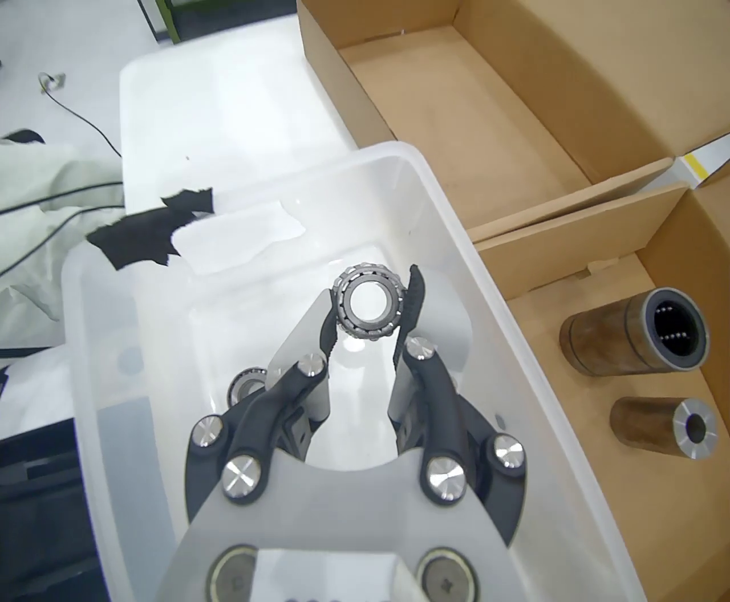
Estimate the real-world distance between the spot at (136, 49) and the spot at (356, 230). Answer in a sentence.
The distance separating the spot at (136, 49) and the spot at (356, 230) is roughly 181.5 centimeters.
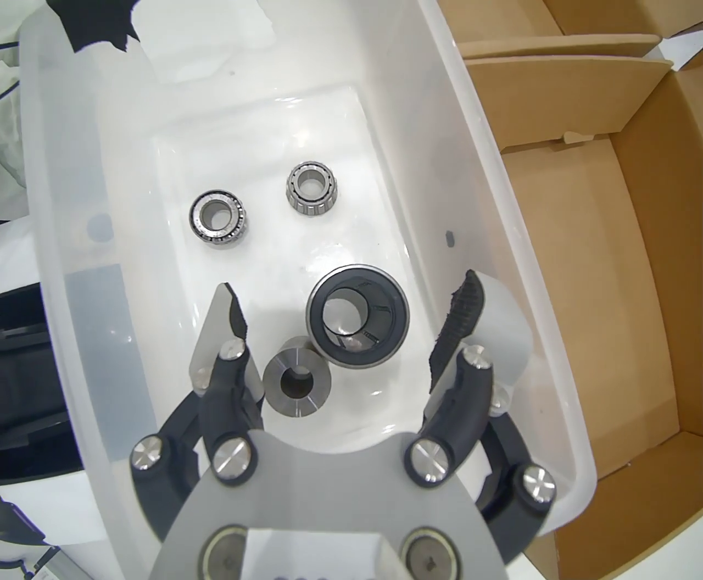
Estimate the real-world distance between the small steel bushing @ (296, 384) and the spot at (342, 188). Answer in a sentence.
The distance separating the small steel bushing @ (296, 384) and the spot at (342, 188) is roughly 14.3 centimeters.
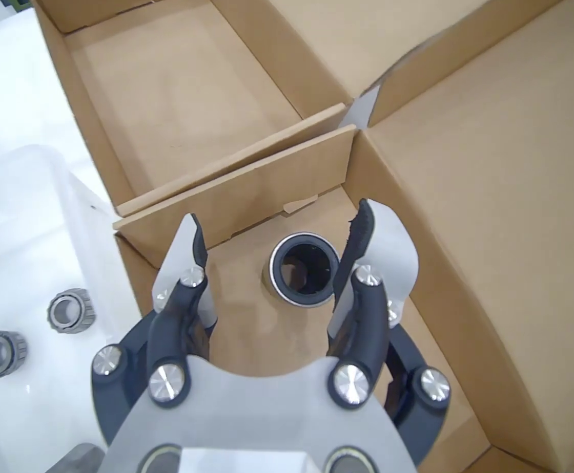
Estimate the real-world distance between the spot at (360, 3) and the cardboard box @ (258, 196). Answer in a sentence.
The distance separating the spot at (360, 3) and the cardboard box @ (258, 196) is roughly 21.4 centimeters.
